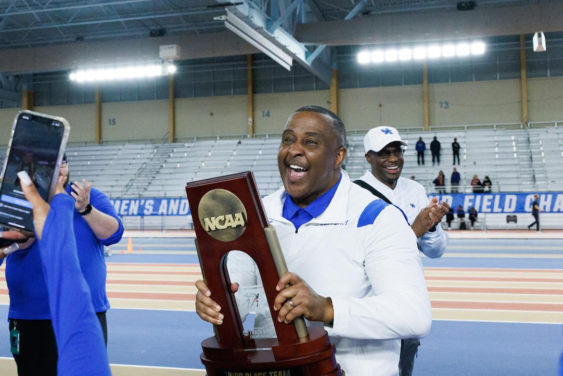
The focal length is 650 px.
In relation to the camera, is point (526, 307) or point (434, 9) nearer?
point (526, 307)

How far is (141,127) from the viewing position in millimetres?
35383

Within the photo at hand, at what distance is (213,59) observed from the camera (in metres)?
33.7

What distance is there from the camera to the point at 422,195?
474cm

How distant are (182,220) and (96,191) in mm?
21915

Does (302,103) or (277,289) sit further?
(302,103)

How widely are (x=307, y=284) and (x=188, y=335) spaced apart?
647cm

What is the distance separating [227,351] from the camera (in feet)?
7.22

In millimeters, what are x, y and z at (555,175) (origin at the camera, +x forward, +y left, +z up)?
(27261, -11456, 492)

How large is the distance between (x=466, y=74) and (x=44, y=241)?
1246 inches

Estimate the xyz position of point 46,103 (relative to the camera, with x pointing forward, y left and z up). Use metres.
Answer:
(36.35, 13.09, 4.64)

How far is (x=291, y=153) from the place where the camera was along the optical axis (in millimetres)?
2644

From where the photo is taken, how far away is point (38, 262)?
411cm

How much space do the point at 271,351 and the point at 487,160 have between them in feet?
92.8

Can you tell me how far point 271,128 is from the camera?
33083 mm

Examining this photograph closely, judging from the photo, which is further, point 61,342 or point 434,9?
point 434,9

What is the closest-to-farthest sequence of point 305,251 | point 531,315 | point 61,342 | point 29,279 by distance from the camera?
point 61,342
point 305,251
point 29,279
point 531,315

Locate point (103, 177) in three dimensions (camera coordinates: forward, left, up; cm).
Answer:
(3230, 886, 48)

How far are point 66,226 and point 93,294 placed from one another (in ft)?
9.99

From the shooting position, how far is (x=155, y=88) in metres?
35.2

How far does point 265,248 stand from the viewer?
2.12 meters

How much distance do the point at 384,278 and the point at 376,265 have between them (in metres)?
0.07

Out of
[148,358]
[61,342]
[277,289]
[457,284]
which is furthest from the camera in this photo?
[457,284]
